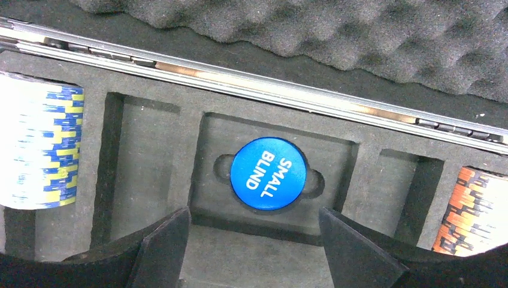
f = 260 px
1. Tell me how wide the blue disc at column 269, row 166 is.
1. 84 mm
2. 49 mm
2
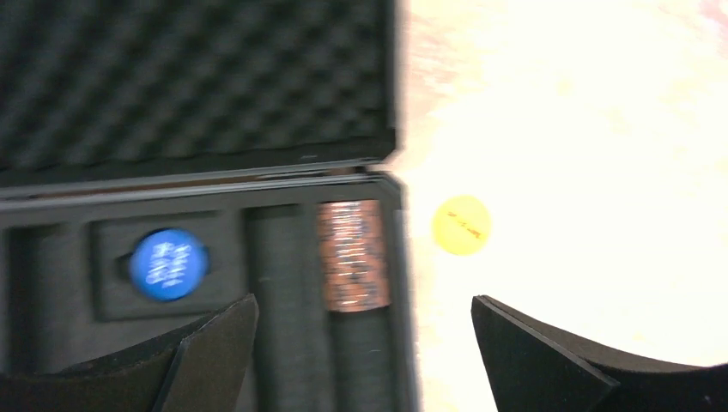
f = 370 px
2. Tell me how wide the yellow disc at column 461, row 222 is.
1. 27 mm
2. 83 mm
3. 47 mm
3
